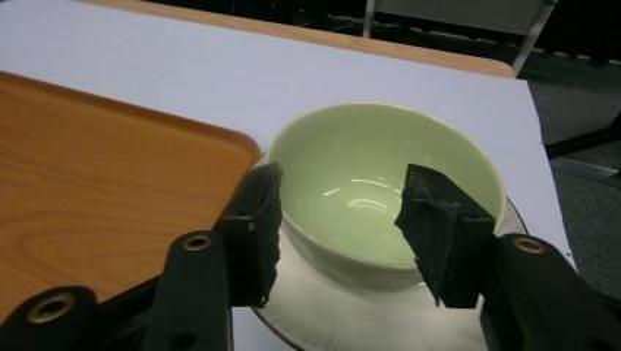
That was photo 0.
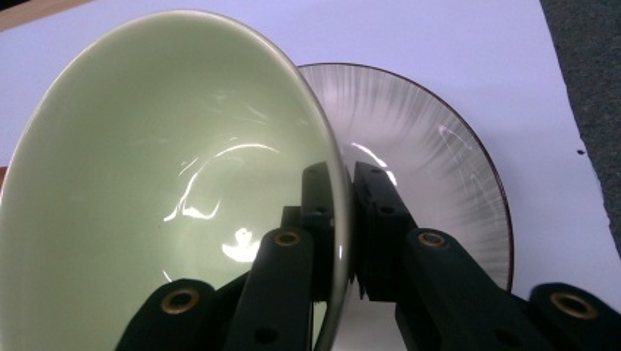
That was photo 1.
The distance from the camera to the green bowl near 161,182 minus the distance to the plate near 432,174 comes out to 2.6 cm.
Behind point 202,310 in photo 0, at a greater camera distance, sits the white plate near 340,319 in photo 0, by 12.8 cm.
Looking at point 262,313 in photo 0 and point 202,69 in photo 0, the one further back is point 202,69 in photo 0.
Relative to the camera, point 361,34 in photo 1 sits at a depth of 22.2 cm.
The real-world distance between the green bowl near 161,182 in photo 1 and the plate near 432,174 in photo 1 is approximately 14.4 cm.
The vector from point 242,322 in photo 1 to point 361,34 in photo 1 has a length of 21.6 cm.
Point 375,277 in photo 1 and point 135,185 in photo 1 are 14.9 cm apart.
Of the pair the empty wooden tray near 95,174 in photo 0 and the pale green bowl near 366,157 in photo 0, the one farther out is the empty wooden tray.
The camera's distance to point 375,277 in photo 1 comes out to 7.7 cm.
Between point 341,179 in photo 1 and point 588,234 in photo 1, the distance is 12.4 cm.
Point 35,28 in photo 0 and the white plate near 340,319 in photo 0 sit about 57.4 cm from each other.
